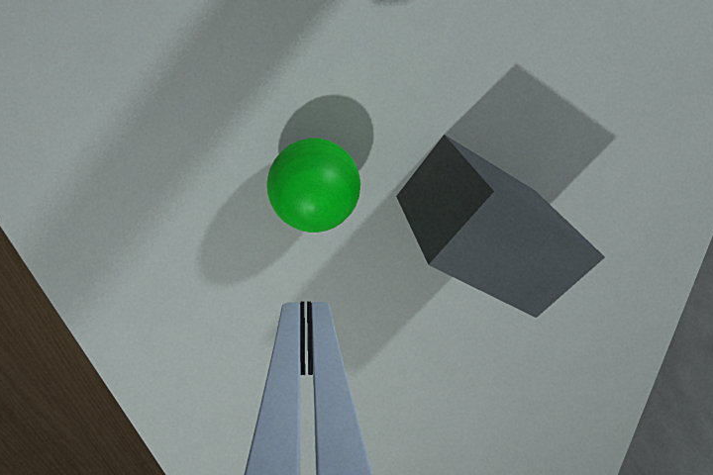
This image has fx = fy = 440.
If the end effector travels 220 mm straight along where it's pointed, does it stop short of the ball at (313, 185)?
No.
how far forward along the approach axis is the block at (492, 230) relative to the finger tips
In mm, please.
75 mm.
how far up or down should you move the gripper, in its own frame, to line up on the ball at (313, 185), in mm?
Up: 6 mm.
What's the sideways correction so the jaws line up with the ball at (313, 185), in mm?
Right: 5 mm.
Check: the block at (492, 230) lies to the left of the end effector?
No.
How far forward is pixel (603, 81), measured from the fingertips along where the gripper points, in mm?
155 mm.
